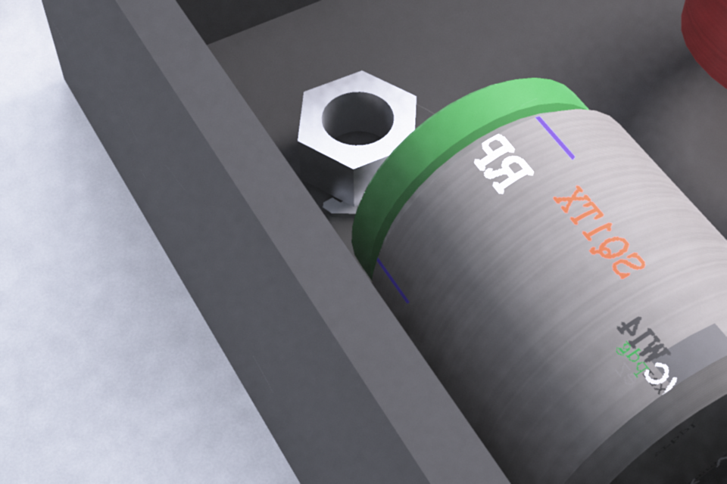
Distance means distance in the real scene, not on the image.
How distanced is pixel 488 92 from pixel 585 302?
2.84 inches

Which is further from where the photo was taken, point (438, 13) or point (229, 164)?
point (438, 13)

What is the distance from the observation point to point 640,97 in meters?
0.457

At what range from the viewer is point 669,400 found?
28.6 centimetres

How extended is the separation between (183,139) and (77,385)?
11.2 cm

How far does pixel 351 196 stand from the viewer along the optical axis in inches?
16.56

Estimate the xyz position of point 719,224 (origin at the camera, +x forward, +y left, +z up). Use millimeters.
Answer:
(422, -120, 6)

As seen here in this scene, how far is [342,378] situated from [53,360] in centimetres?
15.9

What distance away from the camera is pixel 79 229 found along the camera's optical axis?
427mm

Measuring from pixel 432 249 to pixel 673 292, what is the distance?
0.208 ft

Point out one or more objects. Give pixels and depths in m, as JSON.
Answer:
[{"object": "nut", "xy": [346, 115], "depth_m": 0.437}]

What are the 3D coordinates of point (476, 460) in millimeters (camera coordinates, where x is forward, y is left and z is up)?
(242, -22, -42)

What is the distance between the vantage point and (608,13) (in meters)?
0.483

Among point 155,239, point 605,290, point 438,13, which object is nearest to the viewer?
point 605,290

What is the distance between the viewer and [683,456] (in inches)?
12.14

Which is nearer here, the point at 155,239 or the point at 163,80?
the point at 163,80

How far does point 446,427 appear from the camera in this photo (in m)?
0.246

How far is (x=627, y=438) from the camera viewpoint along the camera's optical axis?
28.8cm
